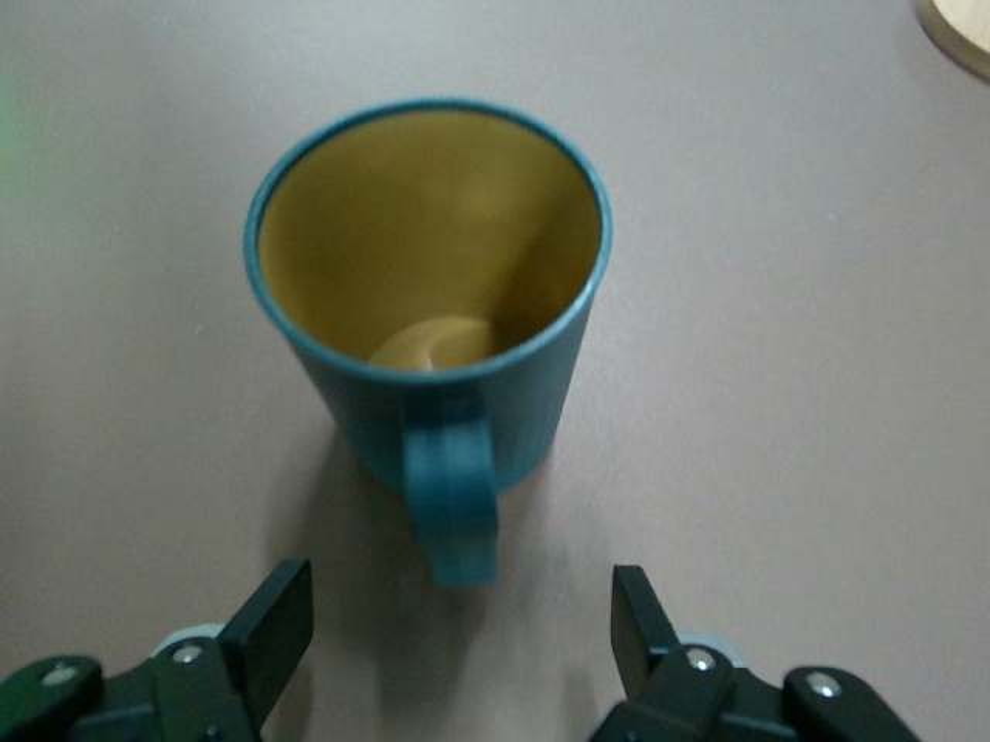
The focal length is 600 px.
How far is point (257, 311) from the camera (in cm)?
23.6
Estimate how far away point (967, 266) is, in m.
0.25
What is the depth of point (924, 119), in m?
0.30
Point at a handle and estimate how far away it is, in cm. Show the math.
Location: (452, 520)
Opposite edges: (407, 505), (495, 496)
Apparent span = sqrt((495 - 407)**2 + (505 - 496)**2) = 88 px
True span ~ 1.7 cm
Distance from the camera = focal length * true span / apparent span = 600 * 1.7 / 88 = 11.6 cm
